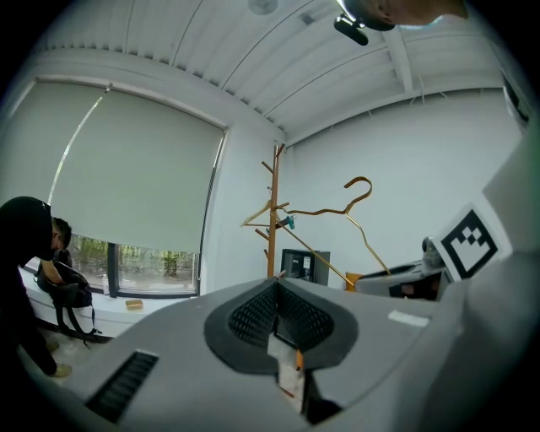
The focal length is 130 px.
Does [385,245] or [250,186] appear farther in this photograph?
[250,186]

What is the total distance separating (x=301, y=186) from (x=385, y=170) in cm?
108.1

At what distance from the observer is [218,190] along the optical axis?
1.247 metres

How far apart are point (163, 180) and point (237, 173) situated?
2.668 feet

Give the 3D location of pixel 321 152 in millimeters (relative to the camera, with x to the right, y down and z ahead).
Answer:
(714, -905, 1640)

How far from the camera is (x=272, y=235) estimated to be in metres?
0.648

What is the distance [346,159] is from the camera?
1369mm

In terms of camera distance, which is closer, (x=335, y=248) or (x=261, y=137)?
(x=335, y=248)

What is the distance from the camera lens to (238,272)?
1.313 metres

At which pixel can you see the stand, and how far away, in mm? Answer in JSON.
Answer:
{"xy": [272, 219], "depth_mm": 667}

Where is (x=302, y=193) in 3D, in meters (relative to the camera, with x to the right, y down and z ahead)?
(0.437, -0.313, 1.773)

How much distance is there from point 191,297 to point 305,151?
250.8 centimetres

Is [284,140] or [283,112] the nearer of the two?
[283,112]

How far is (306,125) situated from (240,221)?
68.55 inches

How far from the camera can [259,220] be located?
157.2cm

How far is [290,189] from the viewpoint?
6.374 feet

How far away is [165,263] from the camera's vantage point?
1100mm

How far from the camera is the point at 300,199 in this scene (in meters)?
1.774
